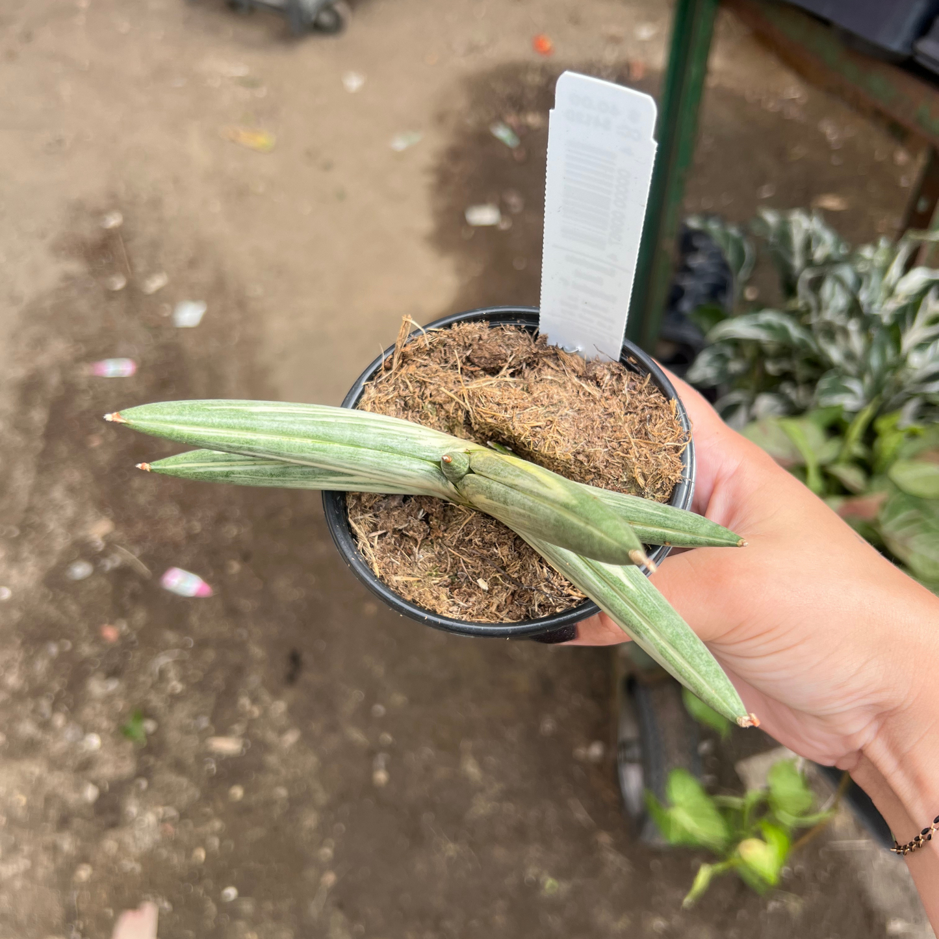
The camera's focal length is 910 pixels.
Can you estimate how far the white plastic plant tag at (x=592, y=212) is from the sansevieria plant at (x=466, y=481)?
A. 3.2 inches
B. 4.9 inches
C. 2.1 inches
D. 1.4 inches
A
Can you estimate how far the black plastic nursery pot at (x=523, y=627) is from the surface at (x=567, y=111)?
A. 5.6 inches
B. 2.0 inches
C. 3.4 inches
A
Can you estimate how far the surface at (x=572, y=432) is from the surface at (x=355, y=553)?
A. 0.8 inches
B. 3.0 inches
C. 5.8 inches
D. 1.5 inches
B
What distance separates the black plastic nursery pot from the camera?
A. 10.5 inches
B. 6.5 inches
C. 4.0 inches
A
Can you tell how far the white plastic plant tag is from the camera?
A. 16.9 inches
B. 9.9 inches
B
